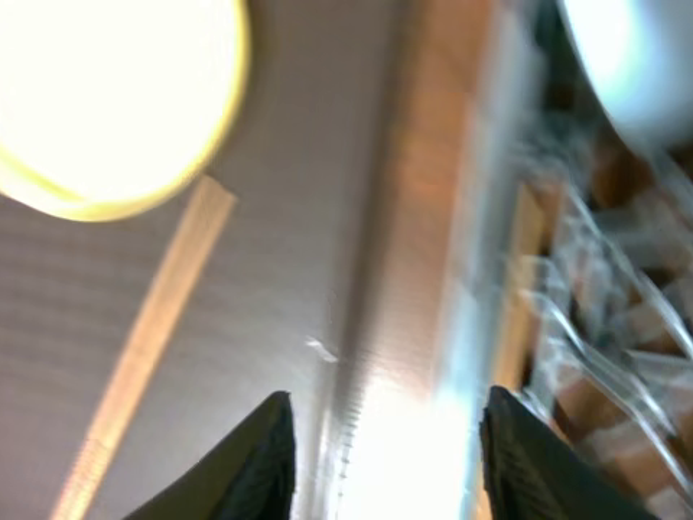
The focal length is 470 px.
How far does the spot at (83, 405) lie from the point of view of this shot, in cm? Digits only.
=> 29.7
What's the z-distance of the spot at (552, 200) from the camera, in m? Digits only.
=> 0.221
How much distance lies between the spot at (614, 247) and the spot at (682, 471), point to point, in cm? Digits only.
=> 10.9
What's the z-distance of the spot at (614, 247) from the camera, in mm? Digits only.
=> 206
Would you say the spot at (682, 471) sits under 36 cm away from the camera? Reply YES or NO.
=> YES
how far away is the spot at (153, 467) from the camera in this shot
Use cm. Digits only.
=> 28.5
